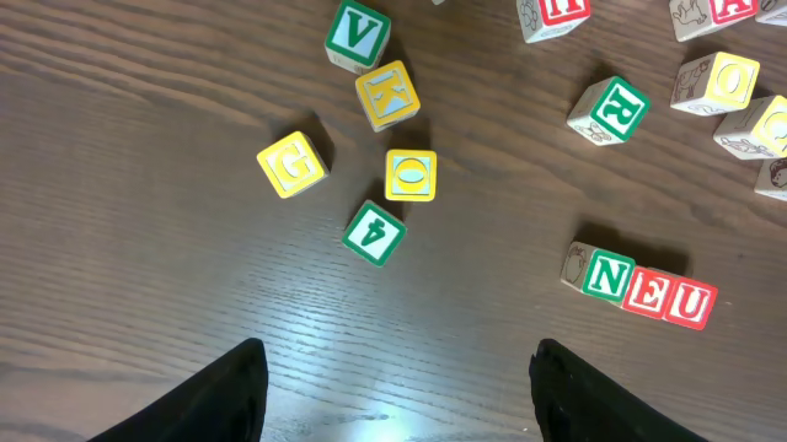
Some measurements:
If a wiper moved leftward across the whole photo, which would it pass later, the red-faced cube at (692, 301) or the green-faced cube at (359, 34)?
the green-faced cube
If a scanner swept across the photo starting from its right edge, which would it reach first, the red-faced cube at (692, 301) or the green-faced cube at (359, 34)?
the red-faced cube
